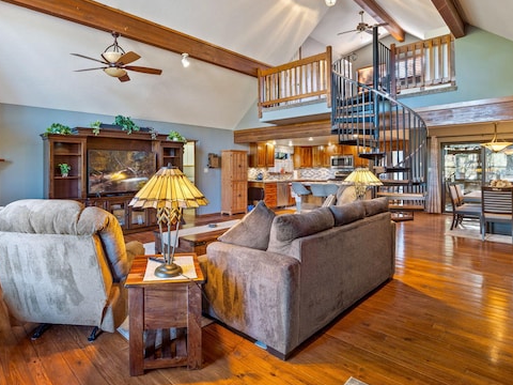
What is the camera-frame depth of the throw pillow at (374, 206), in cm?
298.6
